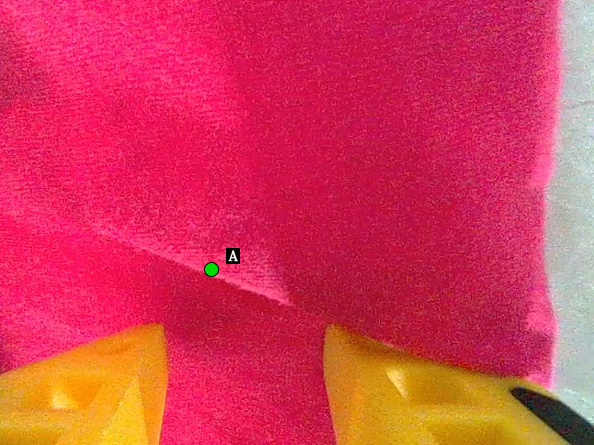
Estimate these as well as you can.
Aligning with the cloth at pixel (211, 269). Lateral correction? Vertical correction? 0.7 cm left and 1.9 cm up
